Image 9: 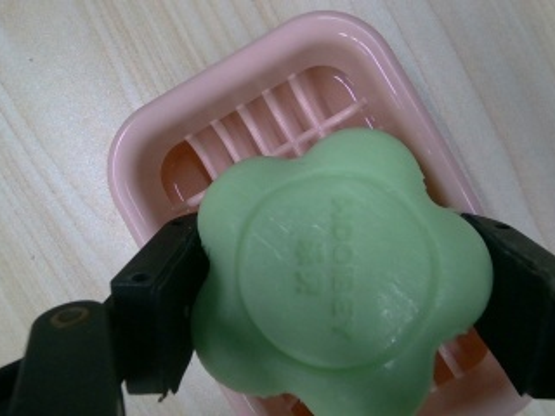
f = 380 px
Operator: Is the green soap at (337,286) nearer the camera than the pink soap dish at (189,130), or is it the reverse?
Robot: The green soap.
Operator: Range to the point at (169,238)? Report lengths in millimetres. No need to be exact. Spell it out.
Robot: Eighty-one millimetres.
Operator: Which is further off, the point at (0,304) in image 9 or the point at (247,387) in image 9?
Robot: The point at (0,304) in image 9.
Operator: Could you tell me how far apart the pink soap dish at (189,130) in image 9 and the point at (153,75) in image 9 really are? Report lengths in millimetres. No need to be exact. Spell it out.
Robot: Forty-four millimetres.
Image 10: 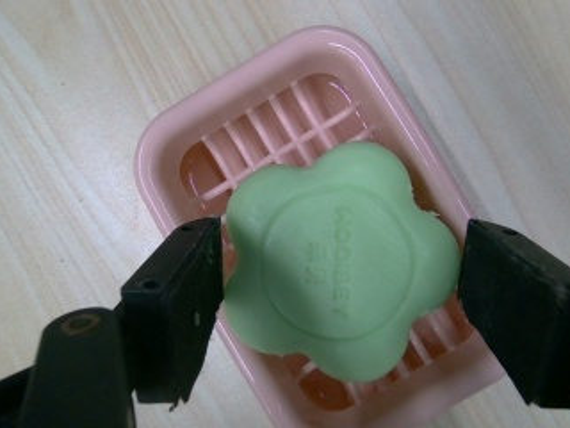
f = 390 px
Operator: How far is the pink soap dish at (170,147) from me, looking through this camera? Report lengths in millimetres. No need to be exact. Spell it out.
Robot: One hundred twenty-three millimetres.
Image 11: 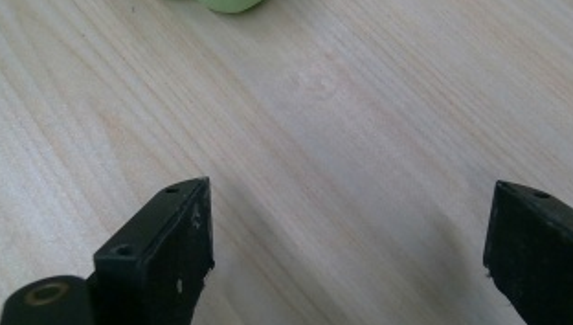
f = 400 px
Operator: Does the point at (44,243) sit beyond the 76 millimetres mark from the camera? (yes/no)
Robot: Yes.
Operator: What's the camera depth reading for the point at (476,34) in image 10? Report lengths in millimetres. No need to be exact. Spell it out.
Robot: One hundred forty-two millimetres.
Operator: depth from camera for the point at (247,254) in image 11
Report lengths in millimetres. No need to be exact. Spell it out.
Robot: One hundred thirteen millimetres.
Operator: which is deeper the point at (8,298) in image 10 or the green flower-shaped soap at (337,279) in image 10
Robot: The point at (8,298) in image 10.
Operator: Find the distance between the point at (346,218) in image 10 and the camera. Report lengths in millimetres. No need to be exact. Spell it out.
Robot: Ninety-six millimetres.
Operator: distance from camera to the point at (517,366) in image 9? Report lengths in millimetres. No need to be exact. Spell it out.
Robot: Seventy-one millimetres.
